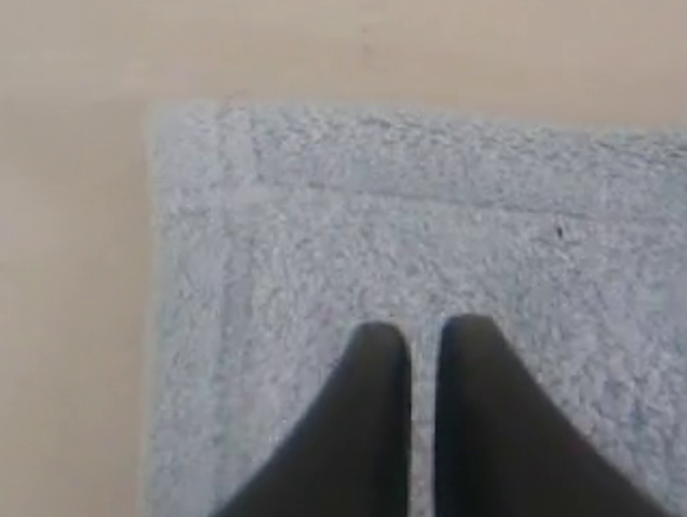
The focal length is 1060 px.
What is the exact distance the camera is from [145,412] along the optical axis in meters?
0.207

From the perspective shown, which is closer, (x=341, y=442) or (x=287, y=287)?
(x=341, y=442)

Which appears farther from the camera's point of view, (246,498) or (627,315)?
(627,315)

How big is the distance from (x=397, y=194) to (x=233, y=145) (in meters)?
0.036

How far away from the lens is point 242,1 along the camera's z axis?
22.0cm

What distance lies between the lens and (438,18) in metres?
0.210

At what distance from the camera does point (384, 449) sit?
8.8cm

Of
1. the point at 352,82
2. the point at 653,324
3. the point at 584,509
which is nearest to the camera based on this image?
the point at 584,509

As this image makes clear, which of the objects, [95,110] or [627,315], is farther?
[95,110]

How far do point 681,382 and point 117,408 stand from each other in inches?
4.12

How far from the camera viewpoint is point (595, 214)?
195 millimetres

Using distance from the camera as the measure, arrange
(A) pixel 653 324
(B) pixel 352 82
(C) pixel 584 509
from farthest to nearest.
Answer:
1. (B) pixel 352 82
2. (A) pixel 653 324
3. (C) pixel 584 509

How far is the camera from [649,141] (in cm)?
19.5

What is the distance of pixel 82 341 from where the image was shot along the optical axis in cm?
21.2

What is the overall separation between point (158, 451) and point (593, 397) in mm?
81

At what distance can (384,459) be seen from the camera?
0.285 feet

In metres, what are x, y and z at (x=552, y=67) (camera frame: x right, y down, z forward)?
(0.041, -0.037, 0.203)

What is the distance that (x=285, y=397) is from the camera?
0.658 feet

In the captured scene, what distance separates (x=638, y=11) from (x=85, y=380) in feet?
0.423

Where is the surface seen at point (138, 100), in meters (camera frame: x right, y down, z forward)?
(-0.042, -0.033, 0.219)

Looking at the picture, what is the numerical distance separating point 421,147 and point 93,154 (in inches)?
2.65

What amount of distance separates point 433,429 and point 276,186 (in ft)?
0.339

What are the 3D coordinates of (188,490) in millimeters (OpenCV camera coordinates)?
(-28, 42, 202)
